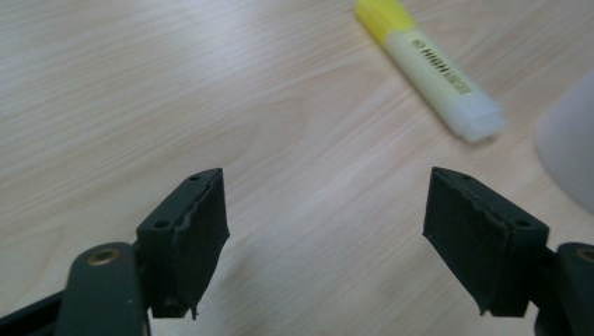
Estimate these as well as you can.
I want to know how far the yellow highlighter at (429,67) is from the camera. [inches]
6.6

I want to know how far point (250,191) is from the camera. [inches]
5.6

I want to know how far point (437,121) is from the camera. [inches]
6.6

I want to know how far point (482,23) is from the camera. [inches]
8.3

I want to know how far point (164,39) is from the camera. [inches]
7.6

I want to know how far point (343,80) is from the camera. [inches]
7.1

